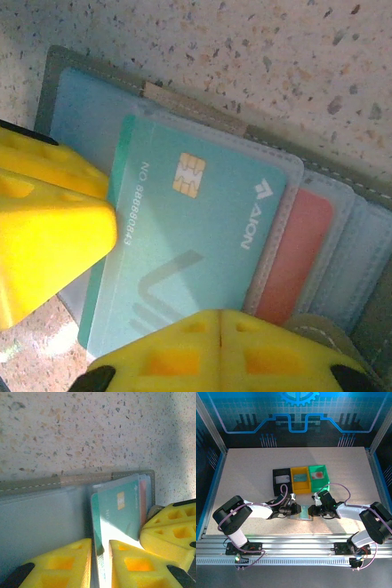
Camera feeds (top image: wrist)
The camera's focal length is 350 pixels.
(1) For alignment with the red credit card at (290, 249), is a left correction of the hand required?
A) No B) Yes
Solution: A
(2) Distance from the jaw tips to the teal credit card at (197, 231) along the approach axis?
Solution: 0.5 in.
